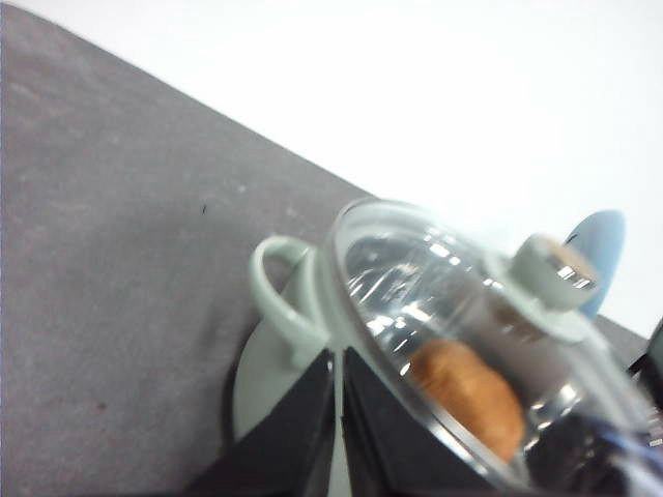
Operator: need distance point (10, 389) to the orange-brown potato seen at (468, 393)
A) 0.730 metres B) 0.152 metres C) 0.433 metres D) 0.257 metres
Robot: D
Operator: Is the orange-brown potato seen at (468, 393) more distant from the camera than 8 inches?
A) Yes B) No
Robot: A
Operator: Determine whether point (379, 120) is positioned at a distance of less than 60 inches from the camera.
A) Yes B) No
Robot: A
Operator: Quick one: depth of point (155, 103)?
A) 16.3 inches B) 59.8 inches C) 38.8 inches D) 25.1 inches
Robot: D
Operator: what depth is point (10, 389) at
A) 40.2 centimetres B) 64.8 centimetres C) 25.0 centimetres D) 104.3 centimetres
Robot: C
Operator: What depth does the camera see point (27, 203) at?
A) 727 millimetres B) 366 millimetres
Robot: B
